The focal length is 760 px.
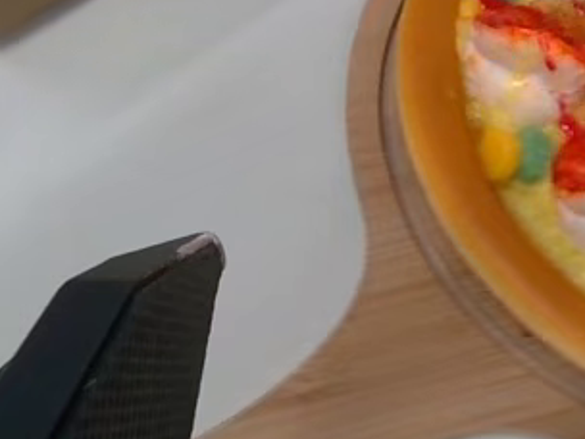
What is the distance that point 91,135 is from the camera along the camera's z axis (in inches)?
8.44

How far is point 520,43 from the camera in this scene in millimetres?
161

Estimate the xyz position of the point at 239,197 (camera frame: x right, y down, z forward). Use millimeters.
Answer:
(-13, -6, 198)

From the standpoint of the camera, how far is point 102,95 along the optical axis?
219mm

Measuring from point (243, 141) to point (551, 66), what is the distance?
0.08 meters

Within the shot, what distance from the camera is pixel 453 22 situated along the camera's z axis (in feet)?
0.59

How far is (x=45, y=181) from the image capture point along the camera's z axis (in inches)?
8.32

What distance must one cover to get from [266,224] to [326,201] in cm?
1.6

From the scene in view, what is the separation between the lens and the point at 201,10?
225 millimetres

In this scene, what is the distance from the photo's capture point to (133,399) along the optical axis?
7.5cm

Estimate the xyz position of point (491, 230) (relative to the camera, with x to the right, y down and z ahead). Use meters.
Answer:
(0.042, 0.002, 0.155)

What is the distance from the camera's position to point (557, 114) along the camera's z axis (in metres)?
0.17

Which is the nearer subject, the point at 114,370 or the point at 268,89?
the point at 114,370

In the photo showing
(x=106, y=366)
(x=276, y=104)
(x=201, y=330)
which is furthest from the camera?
(x=276, y=104)

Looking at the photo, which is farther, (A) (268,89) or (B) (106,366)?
(A) (268,89)

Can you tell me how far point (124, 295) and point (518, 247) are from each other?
0.325 feet

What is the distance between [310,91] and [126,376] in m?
0.14

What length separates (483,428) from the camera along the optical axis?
15.9cm

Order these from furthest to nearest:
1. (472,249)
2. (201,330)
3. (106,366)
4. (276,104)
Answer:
1. (276,104)
2. (472,249)
3. (201,330)
4. (106,366)

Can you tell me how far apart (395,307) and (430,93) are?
0.163ft

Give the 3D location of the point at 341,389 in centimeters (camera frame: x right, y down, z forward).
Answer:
(1.1, 3.7, 16.6)

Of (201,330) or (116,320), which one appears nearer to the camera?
(116,320)

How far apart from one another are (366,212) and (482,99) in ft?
0.13
